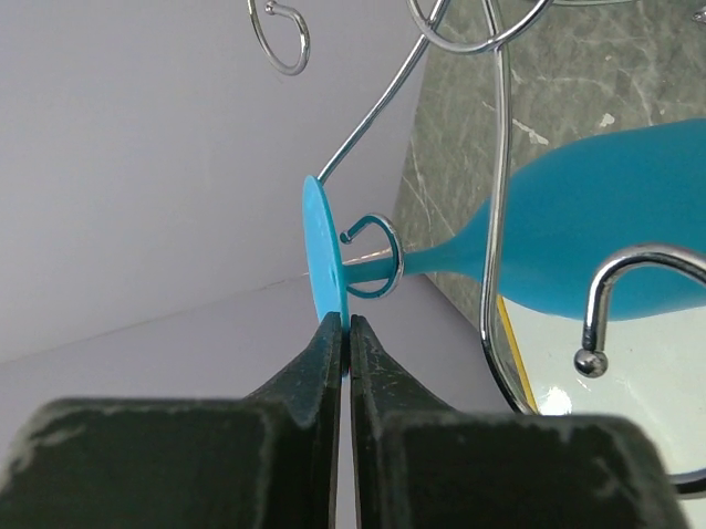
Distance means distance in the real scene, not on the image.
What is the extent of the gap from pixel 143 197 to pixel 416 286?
43.5 centimetres

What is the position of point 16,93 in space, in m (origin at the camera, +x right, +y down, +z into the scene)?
(-0.308, -0.156, 0.393)

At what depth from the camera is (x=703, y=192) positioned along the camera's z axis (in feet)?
0.47

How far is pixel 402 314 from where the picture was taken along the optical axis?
679 millimetres

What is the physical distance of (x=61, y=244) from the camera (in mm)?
490

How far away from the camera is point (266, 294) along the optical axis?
67.8cm

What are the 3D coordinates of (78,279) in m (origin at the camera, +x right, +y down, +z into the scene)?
(-0.337, 0.018, 0.525)

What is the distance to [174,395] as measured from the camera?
0.53m

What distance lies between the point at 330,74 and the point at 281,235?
0.24 m

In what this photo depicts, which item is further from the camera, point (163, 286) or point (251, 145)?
point (163, 286)

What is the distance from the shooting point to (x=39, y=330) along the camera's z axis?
0.54 meters

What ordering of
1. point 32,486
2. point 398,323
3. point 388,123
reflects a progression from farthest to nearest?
point 398,323, point 388,123, point 32,486

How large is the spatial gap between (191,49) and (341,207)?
31.0 centimetres

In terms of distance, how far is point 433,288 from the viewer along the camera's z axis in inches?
28.82

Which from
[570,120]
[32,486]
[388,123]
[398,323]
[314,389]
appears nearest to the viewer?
[32,486]

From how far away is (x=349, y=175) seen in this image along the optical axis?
64.8cm

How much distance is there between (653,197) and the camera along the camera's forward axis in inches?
5.70

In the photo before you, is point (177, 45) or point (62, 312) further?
point (62, 312)

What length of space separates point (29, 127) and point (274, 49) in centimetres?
25.9

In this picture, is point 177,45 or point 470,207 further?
point 470,207

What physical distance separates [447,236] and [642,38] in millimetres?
329

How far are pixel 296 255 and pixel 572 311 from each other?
0.56 m

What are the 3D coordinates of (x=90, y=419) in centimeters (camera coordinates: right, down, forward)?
(-2.0, 1.2, 3.3)
